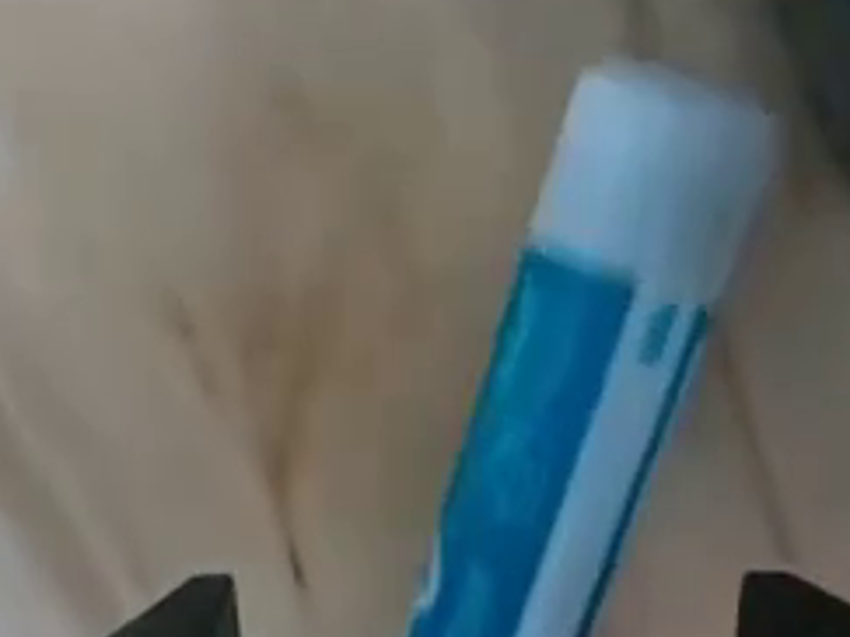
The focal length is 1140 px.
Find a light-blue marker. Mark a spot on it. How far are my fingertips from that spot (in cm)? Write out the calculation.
Where the fingertips would meet: at (491, 608), depth ≈ 10.9 cm
Light-blue marker: at (526, 537), depth ≈ 10.3 cm
Ahead = object depth - fingertip depth = 10.3 - 10.9 = -0.6 cm
Right of the fingertips ≈ 0.3 cm
Down from the fingertips ≈ -0.7 cm
Total distance = √(ahead² + right² + down²) = √((-0.6)² + 0.3² + (-0.7)²) = 1.0 cm
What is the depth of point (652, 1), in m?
0.11
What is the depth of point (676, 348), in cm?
10.1
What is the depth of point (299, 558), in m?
0.12
